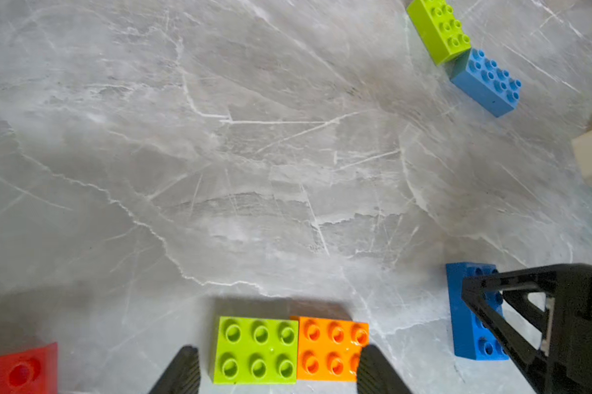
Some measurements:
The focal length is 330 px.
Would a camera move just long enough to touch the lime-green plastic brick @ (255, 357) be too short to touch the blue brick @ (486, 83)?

yes

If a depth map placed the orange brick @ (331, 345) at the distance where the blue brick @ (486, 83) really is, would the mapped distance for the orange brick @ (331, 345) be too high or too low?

too high

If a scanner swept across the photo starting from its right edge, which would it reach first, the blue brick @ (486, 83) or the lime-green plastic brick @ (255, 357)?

the blue brick

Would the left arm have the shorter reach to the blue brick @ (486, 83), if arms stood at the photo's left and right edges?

no

